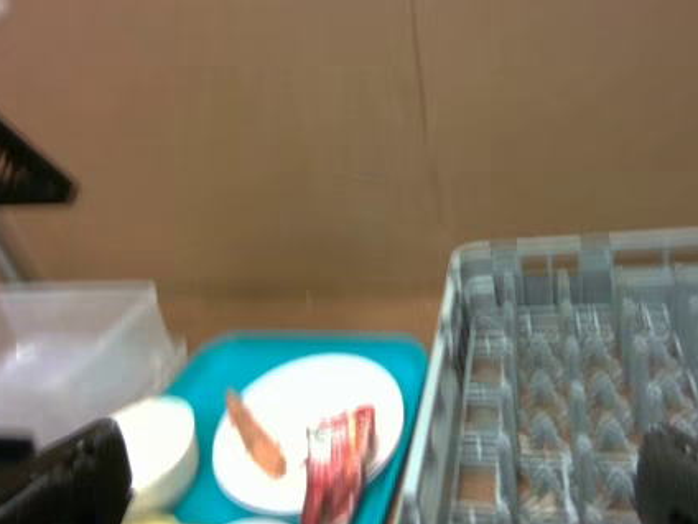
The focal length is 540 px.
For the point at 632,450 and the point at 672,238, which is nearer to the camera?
the point at 632,450

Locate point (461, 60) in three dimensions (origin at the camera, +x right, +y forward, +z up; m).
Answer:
(0.118, 0.549, 0.211)

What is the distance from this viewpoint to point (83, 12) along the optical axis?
0.664m

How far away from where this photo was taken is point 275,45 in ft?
1.986

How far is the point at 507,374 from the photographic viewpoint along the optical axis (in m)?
0.461

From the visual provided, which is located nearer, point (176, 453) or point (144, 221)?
point (176, 453)

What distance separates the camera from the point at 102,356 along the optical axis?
594 millimetres

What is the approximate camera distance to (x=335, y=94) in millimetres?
613

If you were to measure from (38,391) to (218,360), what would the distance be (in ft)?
0.659

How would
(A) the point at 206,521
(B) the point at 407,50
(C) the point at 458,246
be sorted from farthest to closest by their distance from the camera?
(C) the point at 458,246
(B) the point at 407,50
(A) the point at 206,521

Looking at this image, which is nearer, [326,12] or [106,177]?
[326,12]

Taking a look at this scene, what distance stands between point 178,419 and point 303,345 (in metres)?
0.184

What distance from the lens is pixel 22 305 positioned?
30.89 inches

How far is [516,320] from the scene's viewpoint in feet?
1.897

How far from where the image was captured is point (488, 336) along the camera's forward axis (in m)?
0.569

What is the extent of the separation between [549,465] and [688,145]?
0.350m

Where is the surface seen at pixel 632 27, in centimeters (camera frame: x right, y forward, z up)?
(26.8, 48.3, 22.2)

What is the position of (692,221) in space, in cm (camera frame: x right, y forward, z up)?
(37.4, 55.7, 4.4)

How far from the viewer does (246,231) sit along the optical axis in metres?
0.763

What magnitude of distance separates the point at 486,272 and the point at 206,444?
349mm

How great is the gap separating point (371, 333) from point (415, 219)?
153 millimetres

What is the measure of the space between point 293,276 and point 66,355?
342 mm

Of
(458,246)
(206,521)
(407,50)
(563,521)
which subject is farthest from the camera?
(458,246)
